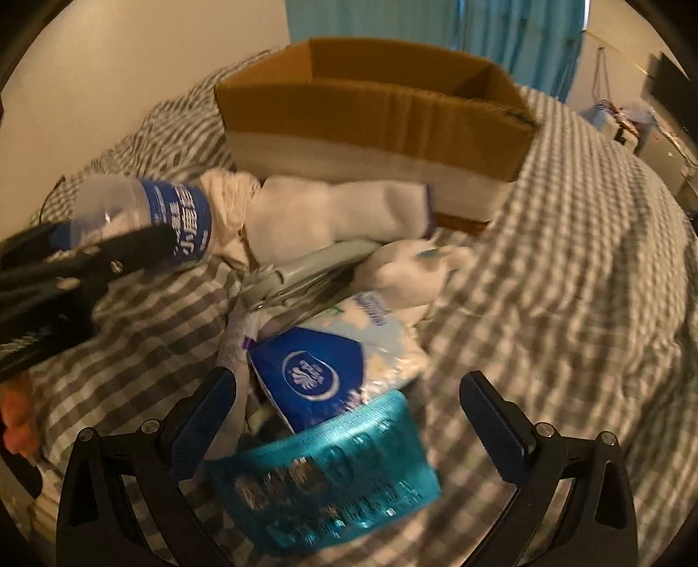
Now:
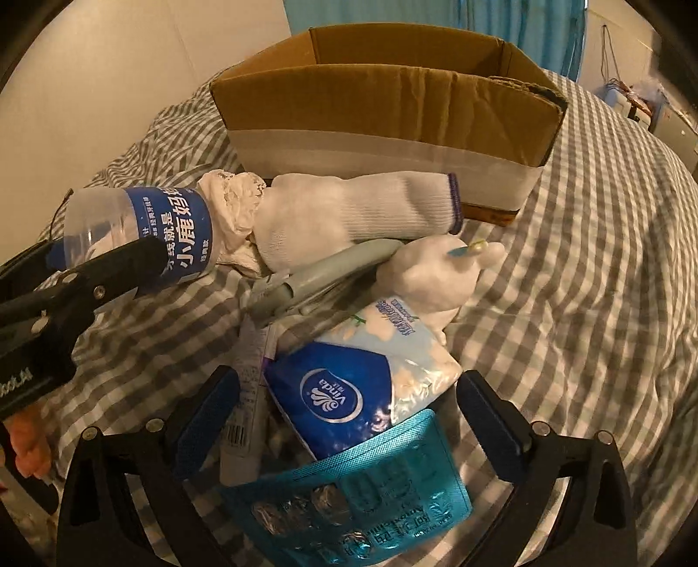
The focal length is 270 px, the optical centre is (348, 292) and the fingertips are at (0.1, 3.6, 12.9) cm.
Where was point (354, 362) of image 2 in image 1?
[332, 347]
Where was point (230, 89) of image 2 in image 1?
[234, 95]
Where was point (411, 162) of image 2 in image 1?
[393, 172]
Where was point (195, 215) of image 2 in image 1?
[198, 207]
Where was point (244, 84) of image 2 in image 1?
[246, 91]
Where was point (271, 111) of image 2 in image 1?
[269, 118]
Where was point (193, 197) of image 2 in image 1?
[195, 191]
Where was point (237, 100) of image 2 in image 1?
[239, 105]
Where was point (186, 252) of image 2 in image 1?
[189, 240]
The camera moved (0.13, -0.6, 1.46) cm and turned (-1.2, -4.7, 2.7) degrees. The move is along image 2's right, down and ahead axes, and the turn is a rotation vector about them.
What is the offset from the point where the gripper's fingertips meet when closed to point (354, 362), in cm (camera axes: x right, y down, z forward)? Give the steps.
In image 1: (332, 347)
Lens distortion: small
Without the rotation = (332, 347) rotated by (1.2, 4.7, -2.7) degrees = (357, 341)
Disparity in y = 341 - 362 = -21 px
Pixels from centre = 341 - 292 = 49 px
Depth = (focal length × move down - pixels from centre × move ahead) / disparity = (270 × (-0.6) - 49 × 1.46) / (-21) = (-162 - 71.54) / (-21) = -233.54 / (-21) = 11.1 cm
Right of the camera = (x - centre x) × depth / focal length = (354 - 348) × 11.1 / 270 = 0.2 cm
Down from the camera = (y - centre y) × depth / focal length = (362 - 292) × 11.1 / 270 = 2.9 cm
From the fingertips = (right, down, depth) - fingertips = (0.2, 2.9, 11.1) - (0.1, 3.6, 12.9) = (0.1, -0.7, -1.8) cm
Is that point where the fingertips would close? maybe
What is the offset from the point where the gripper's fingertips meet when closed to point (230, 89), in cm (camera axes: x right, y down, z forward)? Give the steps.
In image 1: (234, 95)
Lens distortion: too large to triangulate
Depth ≈ 11.5 cm
Right of the camera ≈ -7.0 cm
Down from the camera ≈ -12.2 cm
From the fingertips = (right, down, depth) - fingertips = (-7.0, -12.2, 11.5) - (0.1, 3.6, 12.9) = (-7.1, -15.8, -1.4) cm
Is that point where the fingertips would close? no
